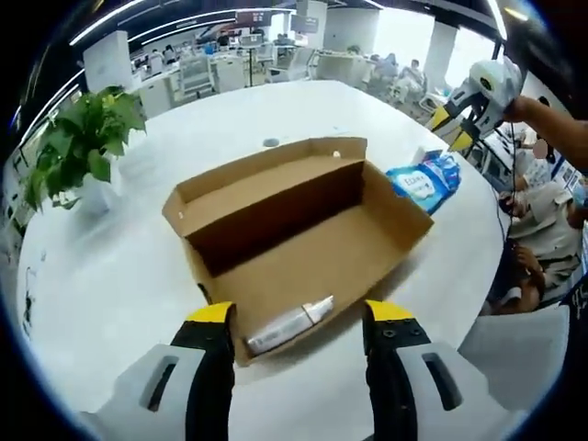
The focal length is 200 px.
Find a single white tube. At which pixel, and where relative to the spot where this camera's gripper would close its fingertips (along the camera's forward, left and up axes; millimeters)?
[289,326], offset (74, 10, -73)

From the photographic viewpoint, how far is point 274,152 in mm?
375

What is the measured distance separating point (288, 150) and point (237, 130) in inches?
9.16

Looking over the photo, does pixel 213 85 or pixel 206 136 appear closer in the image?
pixel 206 136

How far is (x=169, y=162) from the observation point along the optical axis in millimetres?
413

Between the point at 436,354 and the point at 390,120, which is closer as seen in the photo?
the point at 436,354

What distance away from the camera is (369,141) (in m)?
0.51

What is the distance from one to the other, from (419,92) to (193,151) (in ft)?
12.43

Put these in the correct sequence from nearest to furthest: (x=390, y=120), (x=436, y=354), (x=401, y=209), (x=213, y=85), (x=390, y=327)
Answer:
(x=436, y=354) < (x=390, y=327) < (x=401, y=209) < (x=390, y=120) < (x=213, y=85)

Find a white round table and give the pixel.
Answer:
(119, 276)

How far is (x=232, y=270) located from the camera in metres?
0.26

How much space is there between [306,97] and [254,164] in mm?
547

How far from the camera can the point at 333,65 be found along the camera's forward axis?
3156 millimetres

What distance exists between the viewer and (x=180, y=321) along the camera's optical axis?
0.21m

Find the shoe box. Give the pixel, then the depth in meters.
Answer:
[294,243], 0.296 meters

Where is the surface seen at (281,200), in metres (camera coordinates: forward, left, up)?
(0.253, 0.025, 0.024)

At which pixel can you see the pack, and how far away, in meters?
(424, 179), 0.375 meters

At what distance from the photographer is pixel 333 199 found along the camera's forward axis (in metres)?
0.32

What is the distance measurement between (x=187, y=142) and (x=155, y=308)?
0.45 m

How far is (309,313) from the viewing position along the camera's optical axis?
20.9 cm

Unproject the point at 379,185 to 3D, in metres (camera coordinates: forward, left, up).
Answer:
(0.292, -0.127, 0.055)

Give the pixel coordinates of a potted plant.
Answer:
[78, 147]
